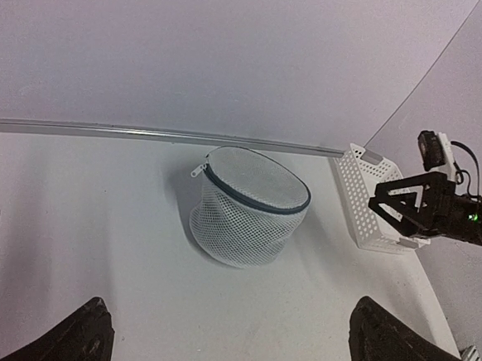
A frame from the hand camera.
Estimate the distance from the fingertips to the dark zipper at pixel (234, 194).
I estimate 26 cm.

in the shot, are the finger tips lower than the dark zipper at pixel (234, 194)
Yes.

